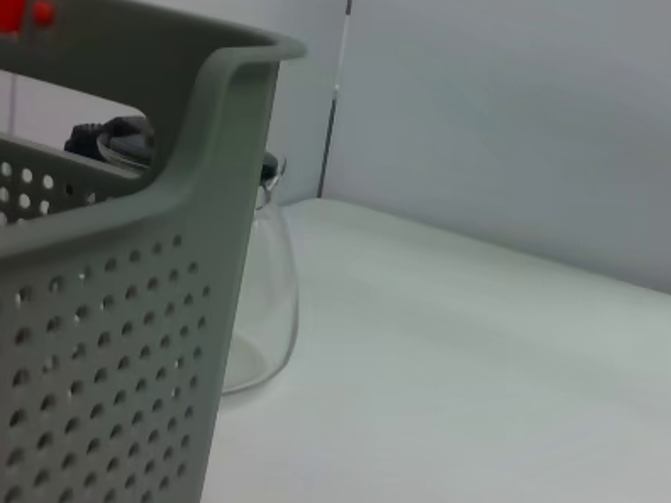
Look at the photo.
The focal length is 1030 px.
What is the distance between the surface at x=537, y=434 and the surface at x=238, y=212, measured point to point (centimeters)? About 27.7 cm.
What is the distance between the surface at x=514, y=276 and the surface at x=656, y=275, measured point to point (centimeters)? About 14.2 cm.
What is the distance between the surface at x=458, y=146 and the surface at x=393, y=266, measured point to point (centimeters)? About 17.4 cm.
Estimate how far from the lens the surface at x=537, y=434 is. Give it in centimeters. About 53.4 cm.
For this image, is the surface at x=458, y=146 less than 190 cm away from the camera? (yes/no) Yes.
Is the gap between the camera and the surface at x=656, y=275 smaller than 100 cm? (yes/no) Yes.
